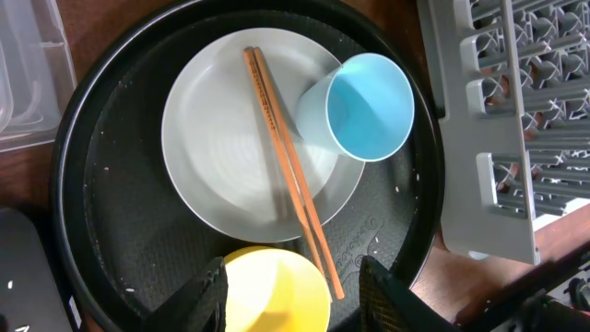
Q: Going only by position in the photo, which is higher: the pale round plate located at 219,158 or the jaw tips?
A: the pale round plate located at 219,158
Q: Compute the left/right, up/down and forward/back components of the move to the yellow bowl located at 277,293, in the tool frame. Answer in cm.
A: left: 1.7cm / down: 16.9cm / forward: 13.7cm
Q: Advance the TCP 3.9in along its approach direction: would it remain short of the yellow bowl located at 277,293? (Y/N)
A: Y
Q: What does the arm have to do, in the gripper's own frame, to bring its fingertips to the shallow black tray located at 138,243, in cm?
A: left: 13.2cm / down: 9.7cm / forward: 12.6cm
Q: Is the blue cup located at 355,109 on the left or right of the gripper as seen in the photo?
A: right
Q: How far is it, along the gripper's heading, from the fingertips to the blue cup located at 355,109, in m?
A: 0.208m
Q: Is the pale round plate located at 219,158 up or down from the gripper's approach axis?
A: down
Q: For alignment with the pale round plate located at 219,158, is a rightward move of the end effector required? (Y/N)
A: N
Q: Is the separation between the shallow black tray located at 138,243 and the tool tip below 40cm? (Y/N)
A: Y
